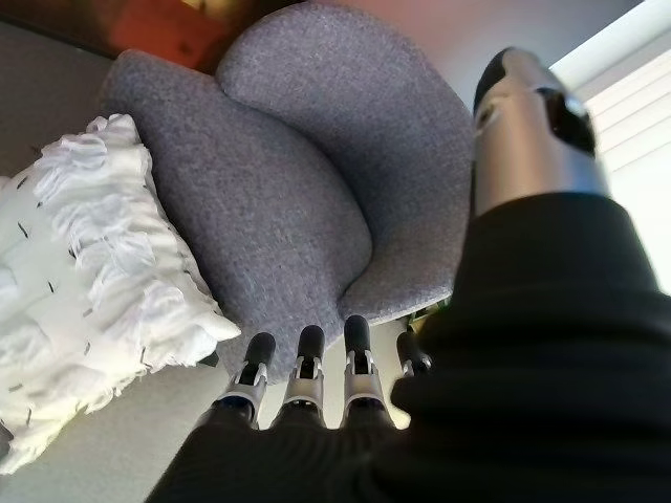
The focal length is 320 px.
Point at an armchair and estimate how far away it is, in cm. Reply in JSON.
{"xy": [315, 178], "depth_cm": 76.8}
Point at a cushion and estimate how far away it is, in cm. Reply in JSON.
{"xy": [84, 271], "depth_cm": 39.0}
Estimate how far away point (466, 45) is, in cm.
88.1
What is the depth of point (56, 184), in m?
0.405
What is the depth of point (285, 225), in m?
0.583
